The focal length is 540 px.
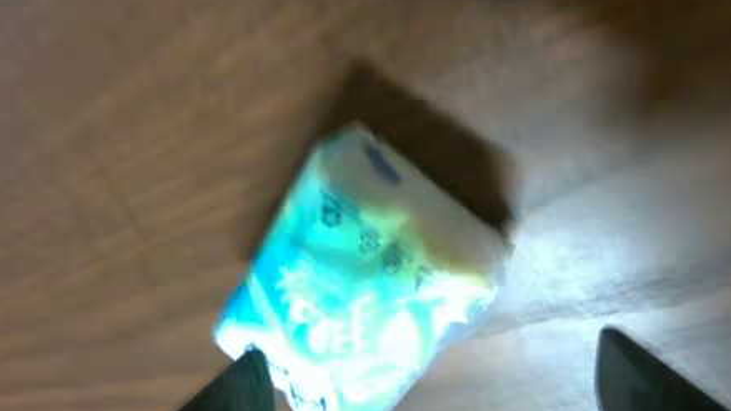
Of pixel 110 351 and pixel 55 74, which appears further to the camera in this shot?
pixel 110 351

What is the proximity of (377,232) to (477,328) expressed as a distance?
0.055 m

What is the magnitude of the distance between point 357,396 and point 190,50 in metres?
0.101

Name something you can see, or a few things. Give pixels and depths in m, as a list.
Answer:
- packet (365,287): 0.121 m

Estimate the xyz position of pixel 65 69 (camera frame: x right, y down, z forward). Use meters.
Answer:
(-0.089, -0.041, 0.169)

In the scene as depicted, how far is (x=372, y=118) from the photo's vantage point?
13.8 centimetres

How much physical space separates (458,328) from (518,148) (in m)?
0.045

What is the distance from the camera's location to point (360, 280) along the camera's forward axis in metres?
0.121

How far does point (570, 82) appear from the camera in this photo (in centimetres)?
11.6

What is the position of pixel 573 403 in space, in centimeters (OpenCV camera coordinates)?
(6.0, 5.7, 15.3)

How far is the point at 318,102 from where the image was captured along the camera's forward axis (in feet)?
0.465

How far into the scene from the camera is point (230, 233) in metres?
0.173

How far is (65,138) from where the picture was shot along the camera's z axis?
0.182m

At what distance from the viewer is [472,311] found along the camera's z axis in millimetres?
122

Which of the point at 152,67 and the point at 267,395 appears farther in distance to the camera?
the point at 152,67

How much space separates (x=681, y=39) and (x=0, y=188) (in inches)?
8.70

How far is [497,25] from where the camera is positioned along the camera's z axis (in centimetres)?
11.7

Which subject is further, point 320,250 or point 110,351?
point 110,351
